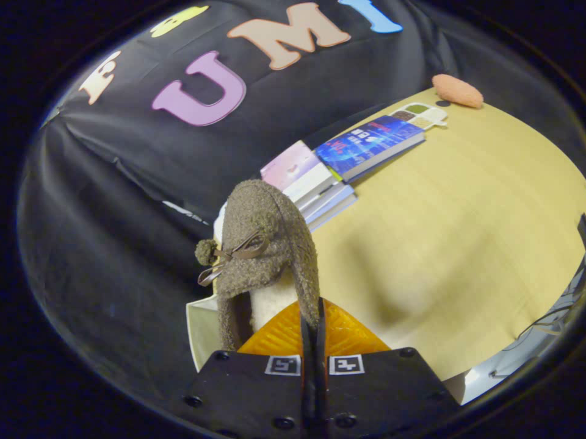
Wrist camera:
The range from the camera to pixel <309, 182> is 0.43 meters.
From the lens, pixel <343, 242> is about 0.41 meters away.
Pixel <456, 124> sits 0.37 meters from the camera.
Pixel <309, 182> and pixel <182, 262> sit about 0.60 meters from each other.
The depth of pixel <305, 208> is 0.44 meters.
Pixel <434, 261> sits 0.27 meters from the camera.
